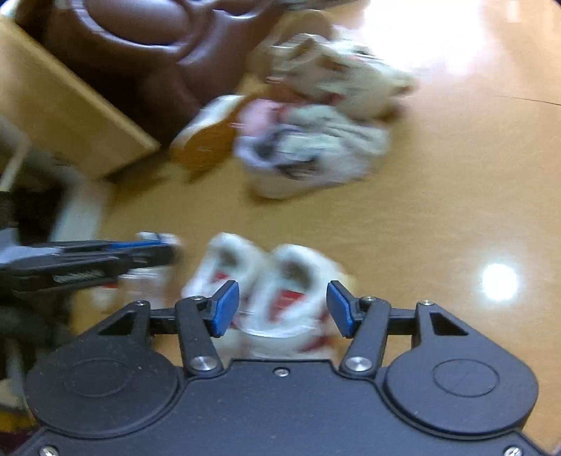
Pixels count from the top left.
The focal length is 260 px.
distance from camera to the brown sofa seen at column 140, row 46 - 10.7 inches
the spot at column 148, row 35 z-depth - 10.9 inches
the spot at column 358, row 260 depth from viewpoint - 9.6 inches
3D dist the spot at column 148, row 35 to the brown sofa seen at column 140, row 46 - 1.0 inches
